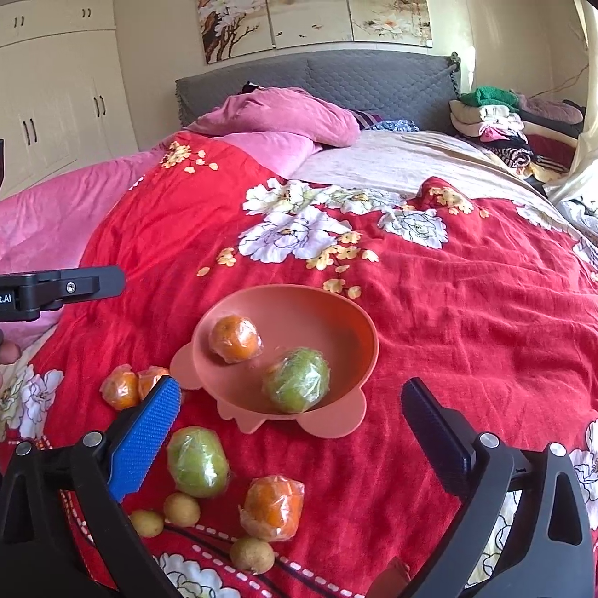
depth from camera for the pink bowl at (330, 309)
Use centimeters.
Somewhere near 25.5 centimeters.

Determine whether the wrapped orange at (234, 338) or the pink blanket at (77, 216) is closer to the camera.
The wrapped orange is nearer.

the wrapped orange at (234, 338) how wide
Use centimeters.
About 4.2 centimeters, judging by the image.

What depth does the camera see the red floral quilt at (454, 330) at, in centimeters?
The depth is 21.7 centimeters.

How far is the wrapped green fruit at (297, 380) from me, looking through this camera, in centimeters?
Its depth is about 17.9 centimeters.

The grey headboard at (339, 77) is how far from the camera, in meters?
Approximately 1.454 meters.

